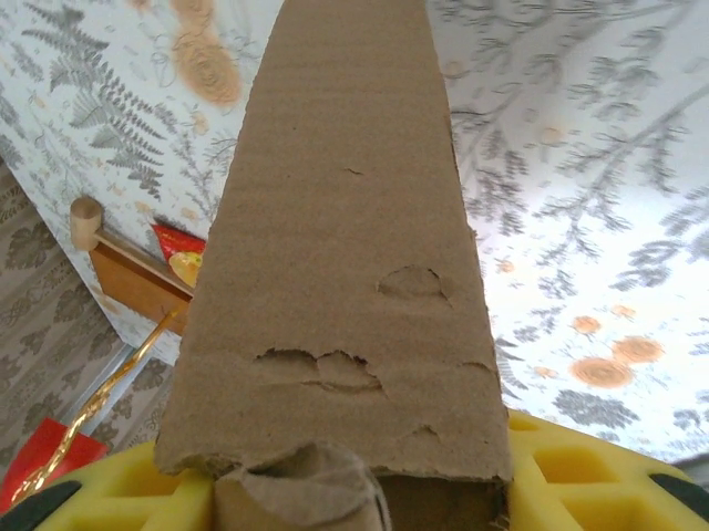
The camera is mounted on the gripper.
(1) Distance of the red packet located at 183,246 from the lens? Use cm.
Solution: I'd estimate 40.3 centimetres.
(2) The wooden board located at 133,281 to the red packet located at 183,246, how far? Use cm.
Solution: ~13.9 centimetres
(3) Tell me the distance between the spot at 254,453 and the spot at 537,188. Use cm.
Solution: That's roughly 21.0 centimetres.
